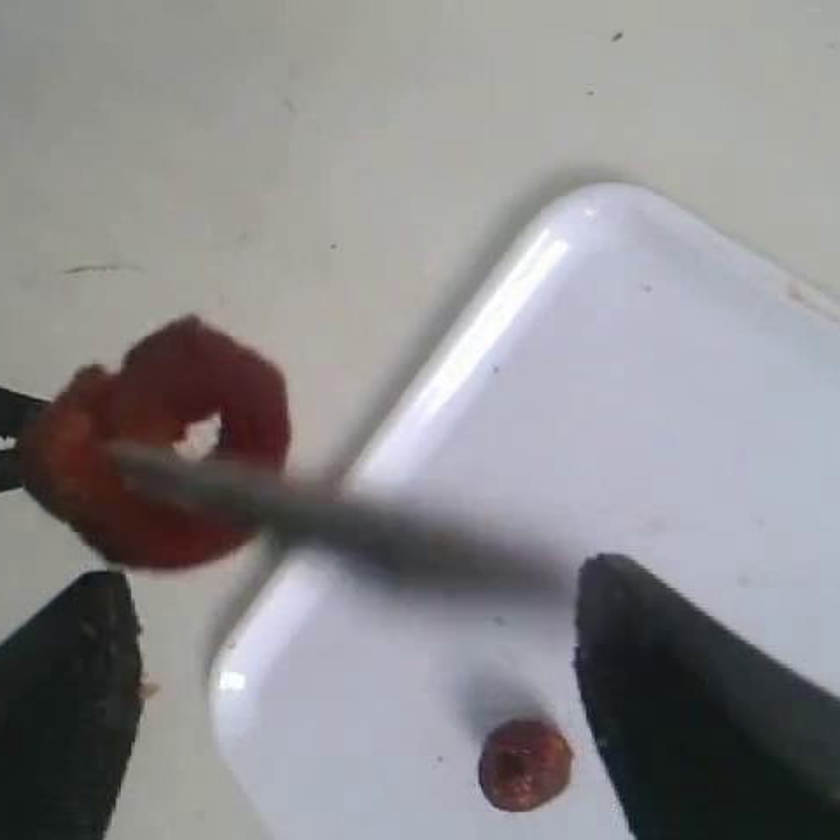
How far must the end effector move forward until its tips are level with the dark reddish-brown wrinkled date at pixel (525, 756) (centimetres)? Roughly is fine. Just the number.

11

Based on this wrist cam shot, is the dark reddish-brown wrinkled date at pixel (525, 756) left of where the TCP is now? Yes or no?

No.

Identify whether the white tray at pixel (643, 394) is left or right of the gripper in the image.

right

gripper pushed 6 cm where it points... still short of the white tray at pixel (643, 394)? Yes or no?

Yes.

